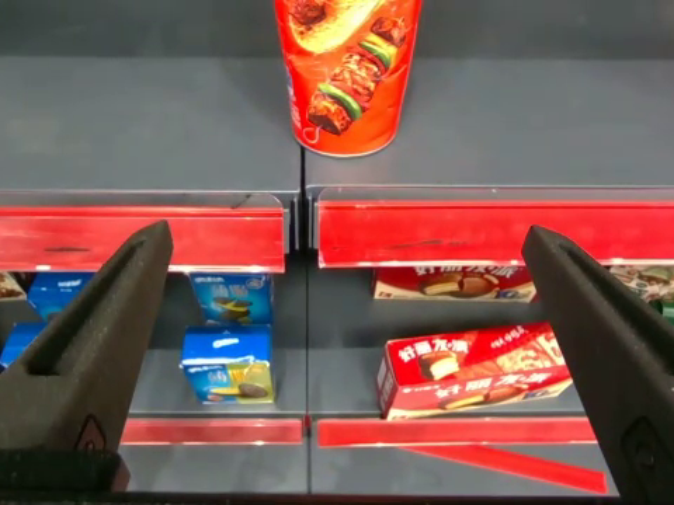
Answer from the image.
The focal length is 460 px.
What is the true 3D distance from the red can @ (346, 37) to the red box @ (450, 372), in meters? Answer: 0.360
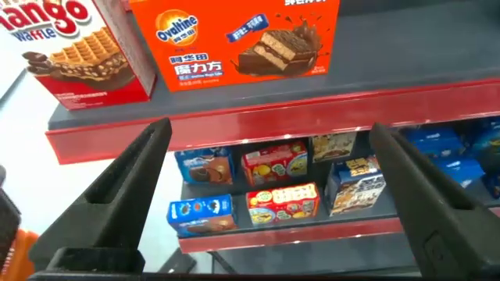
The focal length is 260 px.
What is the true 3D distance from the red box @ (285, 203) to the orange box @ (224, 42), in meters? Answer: 0.390
